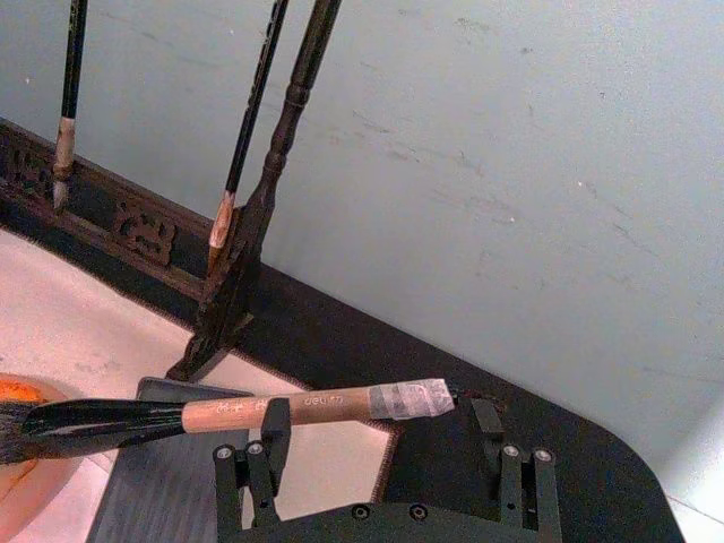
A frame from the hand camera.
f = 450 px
(1) what's the gap in depth from the handle at (329, 405) to pixel (378, 163)
Give it in mm. Roughly is fine.
Solution: 246
(2) Which lies at a shorter distance from the camera: pixel (455, 489) or pixel (689, 187)?
Solution: pixel (455, 489)
(3) what depth is pixel (470, 246) at
Give it in mm. Roughly is fine.
Solution: 433
